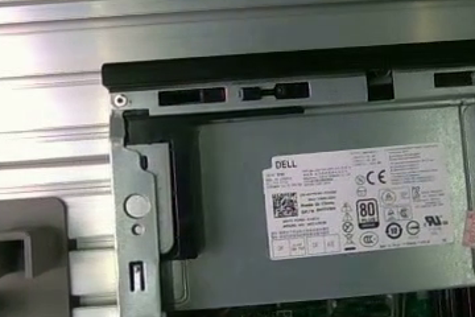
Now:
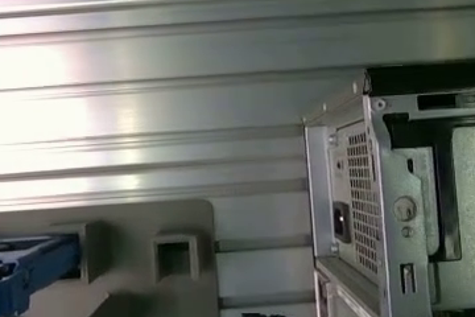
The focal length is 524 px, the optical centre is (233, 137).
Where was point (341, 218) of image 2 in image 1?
hidden
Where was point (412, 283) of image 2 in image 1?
[141, 281]
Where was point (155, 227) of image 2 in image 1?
[7, 225]
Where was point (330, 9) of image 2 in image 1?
[188, 7]
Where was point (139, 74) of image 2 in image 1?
out of view
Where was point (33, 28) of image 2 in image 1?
out of view
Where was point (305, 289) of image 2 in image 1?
hidden
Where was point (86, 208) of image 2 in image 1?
out of view
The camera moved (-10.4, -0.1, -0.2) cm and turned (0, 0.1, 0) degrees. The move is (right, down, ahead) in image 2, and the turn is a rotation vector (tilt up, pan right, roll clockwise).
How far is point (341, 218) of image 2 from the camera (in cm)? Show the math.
Same point in image 1: hidden, so can't triangulate
Depth: about 33.0 cm
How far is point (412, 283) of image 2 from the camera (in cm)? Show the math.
Same point in image 1: (141, 281)
Lens distortion: small
Without the rotation = (141, 281) rotated by (0, -0.1, 0) degrees = (140, 281)
Shift in x = 140 - 412 = -272 px
Pixels from centre = 140 - 233 = -93 px
Depth = (focal length * move right - pixels from centre * move ahead) / shift = (524 * (-10.4) - (-93) * (-0.2)) / (-272) = (-5449.6 - 18.6) / (-272) = -5468.2 / (-272) = 20.1 cm
